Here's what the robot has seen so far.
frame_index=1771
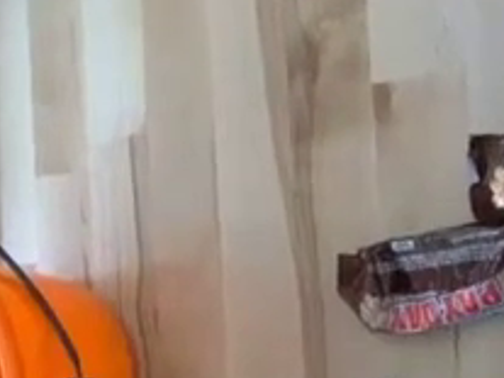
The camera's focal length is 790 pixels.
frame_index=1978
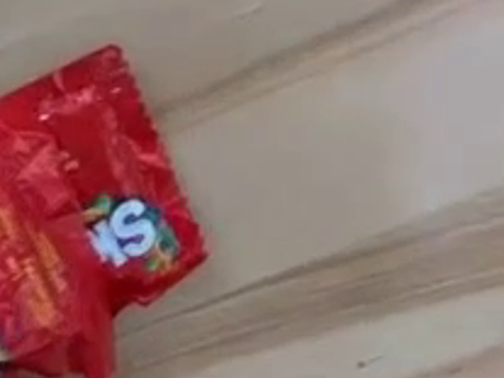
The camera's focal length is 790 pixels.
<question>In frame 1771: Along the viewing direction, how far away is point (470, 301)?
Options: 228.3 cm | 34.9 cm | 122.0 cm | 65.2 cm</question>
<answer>34.9 cm</answer>
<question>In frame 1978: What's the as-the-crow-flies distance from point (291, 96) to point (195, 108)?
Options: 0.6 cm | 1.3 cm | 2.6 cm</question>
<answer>2.6 cm</answer>
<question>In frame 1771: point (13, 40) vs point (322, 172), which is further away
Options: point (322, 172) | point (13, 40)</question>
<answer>point (13, 40)</answer>
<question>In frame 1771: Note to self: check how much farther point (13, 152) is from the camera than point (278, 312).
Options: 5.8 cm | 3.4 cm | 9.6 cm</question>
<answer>9.6 cm</answer>
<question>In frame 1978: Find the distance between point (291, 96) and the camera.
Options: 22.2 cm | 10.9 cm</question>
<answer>22.2 cm</answer>
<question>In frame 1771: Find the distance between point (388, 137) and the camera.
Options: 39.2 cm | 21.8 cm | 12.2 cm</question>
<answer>39.2 cm</answer>
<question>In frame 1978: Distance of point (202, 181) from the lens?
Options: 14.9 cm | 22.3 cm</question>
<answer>22.3 cm</answer>
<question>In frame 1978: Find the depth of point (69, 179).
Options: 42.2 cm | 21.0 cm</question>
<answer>21.0 cm</answer>
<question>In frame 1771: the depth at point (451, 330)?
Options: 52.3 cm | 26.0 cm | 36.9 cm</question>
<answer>36.9 cm</answer>
